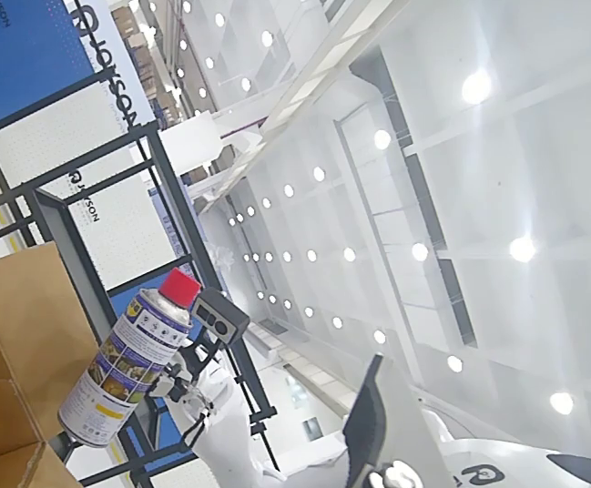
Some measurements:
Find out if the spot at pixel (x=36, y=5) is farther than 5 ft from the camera Yes.
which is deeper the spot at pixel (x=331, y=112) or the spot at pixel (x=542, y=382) The spot at pixel (x=331, y=112).
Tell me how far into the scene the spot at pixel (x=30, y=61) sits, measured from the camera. 9.5 ft.
